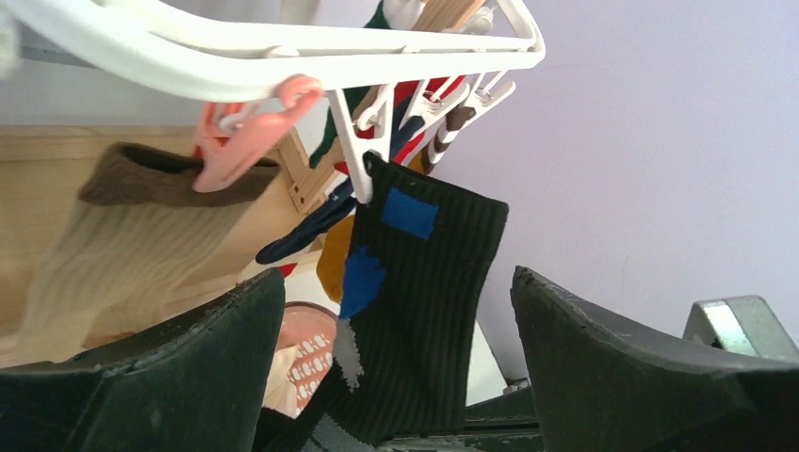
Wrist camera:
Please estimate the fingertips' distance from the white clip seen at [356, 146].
Estimated at 6.5 cm.
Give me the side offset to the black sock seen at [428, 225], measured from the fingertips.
Close to 1.4 cm to the right.
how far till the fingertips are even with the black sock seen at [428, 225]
Estimated 3.4 cm.
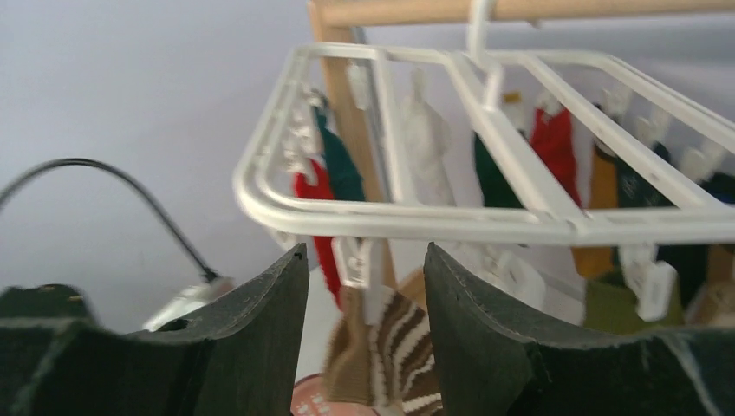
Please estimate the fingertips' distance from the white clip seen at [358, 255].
Estimated at 6.8 cm.
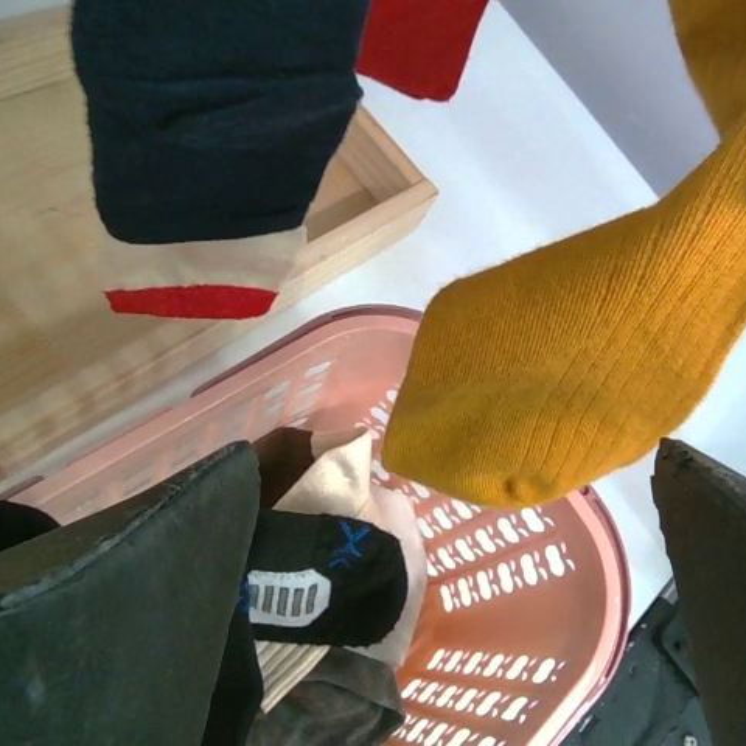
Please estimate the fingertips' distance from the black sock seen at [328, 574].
Estimated at 21.2 cm.
